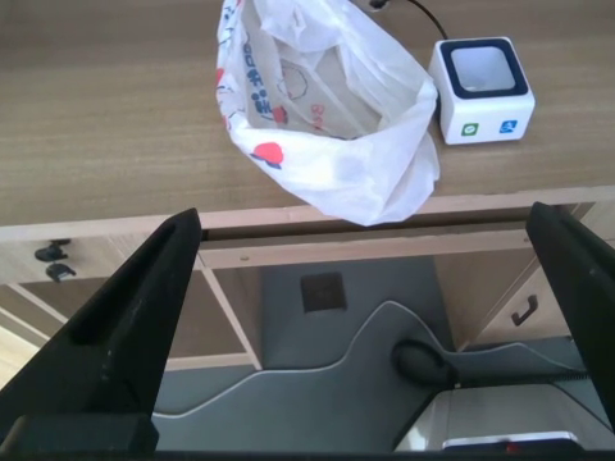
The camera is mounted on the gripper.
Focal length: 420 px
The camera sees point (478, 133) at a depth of 479 millimetres.
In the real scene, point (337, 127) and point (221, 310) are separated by 639 millimetres, point to point.
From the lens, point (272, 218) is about 463 millimetres away.
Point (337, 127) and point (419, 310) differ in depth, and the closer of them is point (337, 127).
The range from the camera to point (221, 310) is 1014 millimetres.
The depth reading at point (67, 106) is 551 millimetres.
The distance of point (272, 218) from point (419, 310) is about 773 millimetres.
